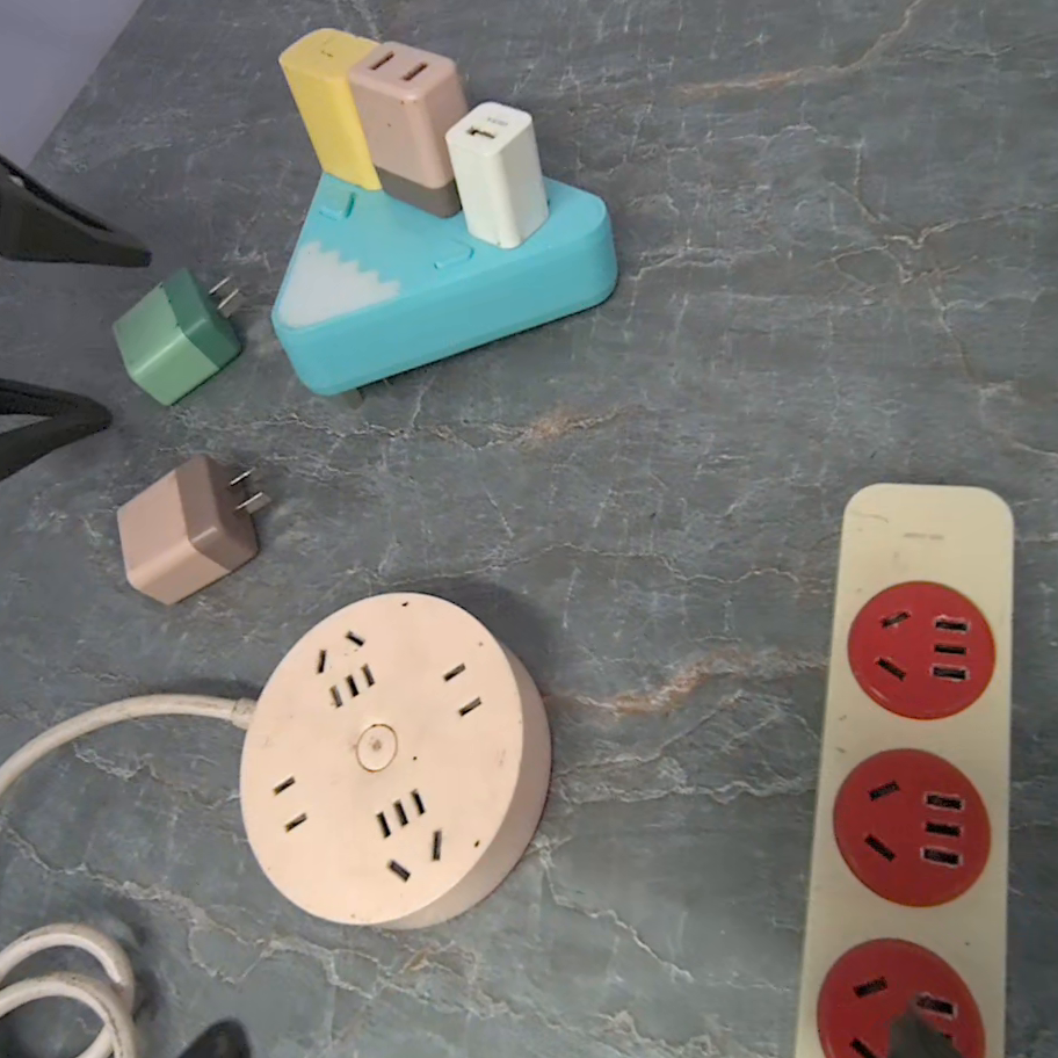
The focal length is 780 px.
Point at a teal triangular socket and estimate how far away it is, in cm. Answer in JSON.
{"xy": [453, 301], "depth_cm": 29.3}
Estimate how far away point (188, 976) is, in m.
0.27
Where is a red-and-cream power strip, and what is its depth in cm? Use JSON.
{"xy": [922, 529], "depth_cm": 22.5}
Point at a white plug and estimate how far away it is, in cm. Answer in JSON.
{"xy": [499, 175], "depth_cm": 27.1}
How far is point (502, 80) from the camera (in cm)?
38.1
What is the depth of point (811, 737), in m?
0.24
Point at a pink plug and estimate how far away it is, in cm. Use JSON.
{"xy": [404, 121], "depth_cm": 27.9}
